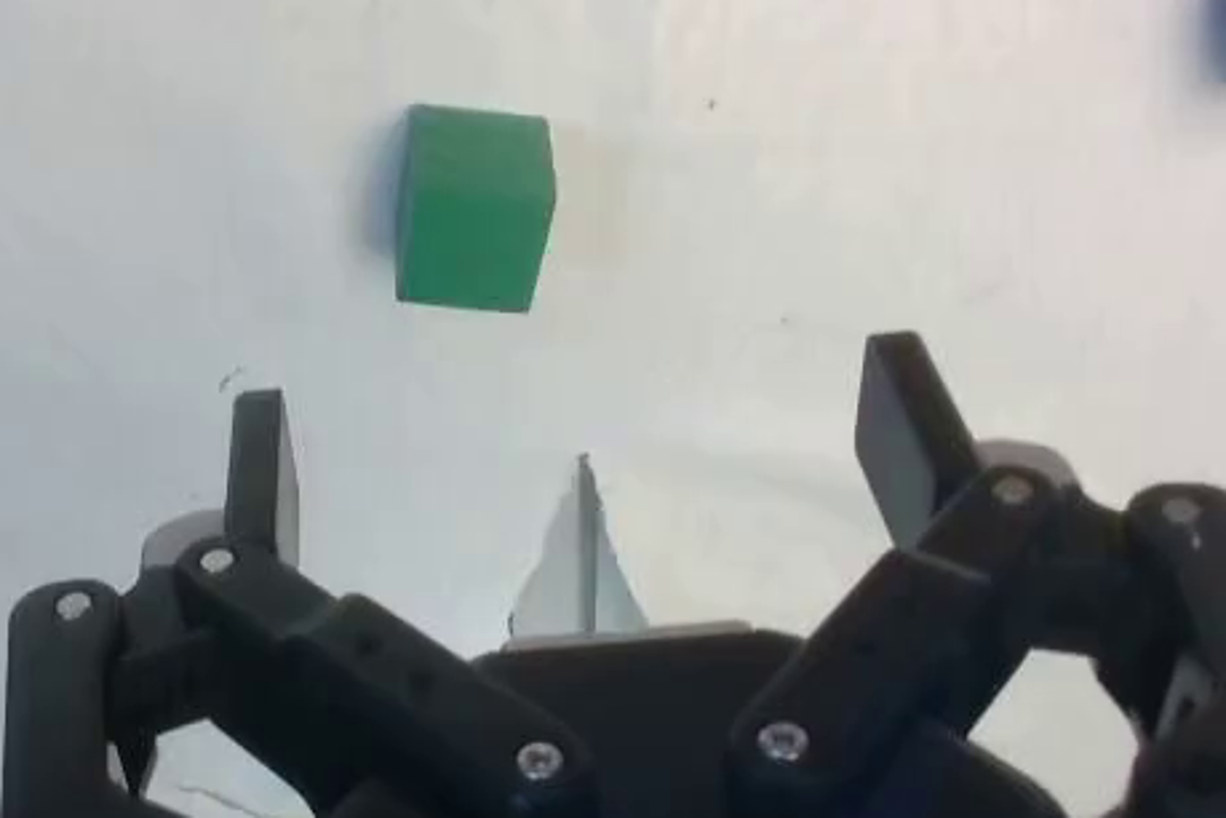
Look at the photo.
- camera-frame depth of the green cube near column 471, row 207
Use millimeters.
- Estimated at 549 mm.
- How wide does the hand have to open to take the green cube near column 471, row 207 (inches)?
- 2.0 in, roughly.
